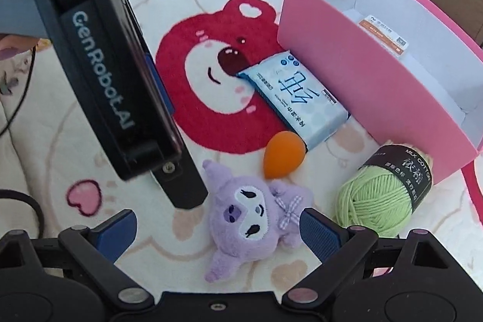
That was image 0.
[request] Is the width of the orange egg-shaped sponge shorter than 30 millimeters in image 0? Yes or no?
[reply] No.
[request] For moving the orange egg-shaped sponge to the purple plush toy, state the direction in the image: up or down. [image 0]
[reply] Down.
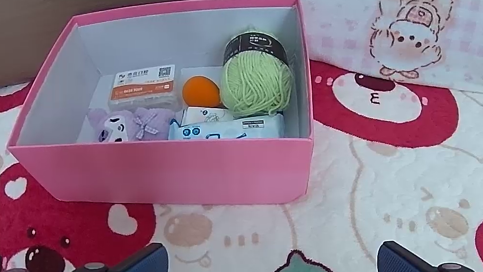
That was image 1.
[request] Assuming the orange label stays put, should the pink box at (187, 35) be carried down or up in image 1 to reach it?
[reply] Down.
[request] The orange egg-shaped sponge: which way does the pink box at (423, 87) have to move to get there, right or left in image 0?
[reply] Left.
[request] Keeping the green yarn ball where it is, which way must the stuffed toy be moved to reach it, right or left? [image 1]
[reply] Right.
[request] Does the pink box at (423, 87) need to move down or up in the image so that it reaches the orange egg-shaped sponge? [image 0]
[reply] Down.
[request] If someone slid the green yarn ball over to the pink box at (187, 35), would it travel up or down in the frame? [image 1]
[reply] Up.
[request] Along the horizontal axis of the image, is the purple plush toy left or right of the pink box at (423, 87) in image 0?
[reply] Left.
